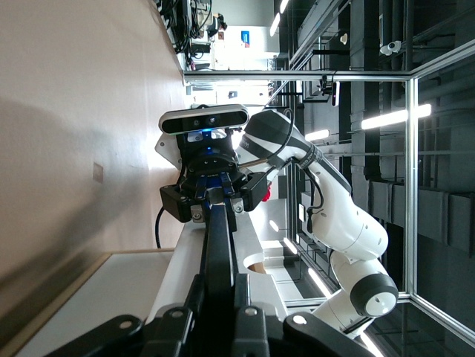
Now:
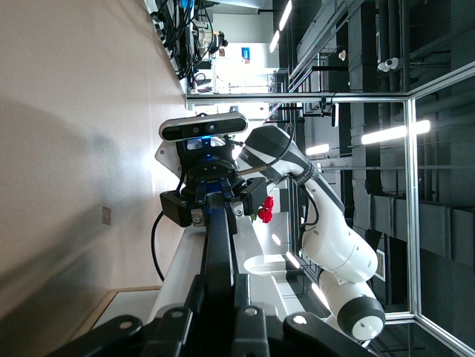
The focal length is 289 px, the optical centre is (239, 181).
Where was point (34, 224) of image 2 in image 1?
[17, 164]
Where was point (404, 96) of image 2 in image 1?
[407, 75]
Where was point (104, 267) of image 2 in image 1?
[96, 226]
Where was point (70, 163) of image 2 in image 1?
[58, 109]
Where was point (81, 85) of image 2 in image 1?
[68, 29]
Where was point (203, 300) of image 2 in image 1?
on the gripper
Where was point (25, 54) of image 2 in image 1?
out of view
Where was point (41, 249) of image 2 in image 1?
[27, 192]
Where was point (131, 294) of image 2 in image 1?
[125, 255]
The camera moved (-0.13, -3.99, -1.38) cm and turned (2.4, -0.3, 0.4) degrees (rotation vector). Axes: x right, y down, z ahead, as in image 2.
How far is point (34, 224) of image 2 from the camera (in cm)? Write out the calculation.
Match in image 1: (17, 164)
Lens distortion: small
Without the rotation = (17, 164) rotated by (-2.4, 0.3, -0.4) degrees = (20, 178)
Disparity in y = 178 - 224 = -46 px
Pixels from centre = 178 - 181 = -3 px
Depth = (focal length * move down - pixels from centre * move ahead) / disparity = (289 * (-3.99) - (-3) * (-1.38)) / (-46) = (-1153.11 - 4.14) / (-46) = -1157.25 / (-46) = 25.2 cm
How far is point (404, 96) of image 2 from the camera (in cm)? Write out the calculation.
Match in image 1: (407, 75)
Lens distortion: small
Without the rotation = (407, 75) rotated by (-2.4, 0.3, -0.4) degrees = (406, 87)
Disparity in y = 87 - 96 = -9 px, too small to triangulate
Depth ≈ 149.2 cm
